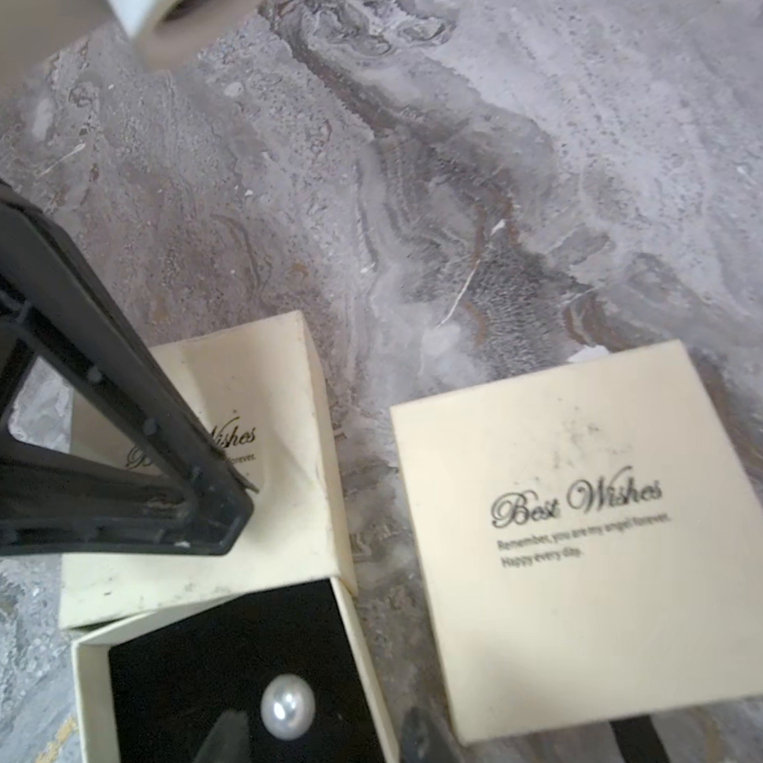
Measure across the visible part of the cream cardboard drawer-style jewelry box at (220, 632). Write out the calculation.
Real size ≈ 7.7 cm
Edges: (72, 652), (356, 615)
Apparent size = √((356 - 72)² + (652 - 615)²) = 286 px
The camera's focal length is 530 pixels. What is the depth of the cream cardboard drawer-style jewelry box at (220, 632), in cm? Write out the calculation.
Distance from the camera = focal length · real size / apparent size = 530 · 7.7 / 286 = 14.3 cm
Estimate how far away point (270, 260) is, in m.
0.22
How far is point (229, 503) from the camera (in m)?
0.12
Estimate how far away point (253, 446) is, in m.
0.15
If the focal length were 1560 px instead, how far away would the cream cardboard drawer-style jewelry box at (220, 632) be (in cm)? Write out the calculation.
Distance from the camera = focal length · real size / apparent size = 1560 · 7.7 / 286 = 42.0 cm
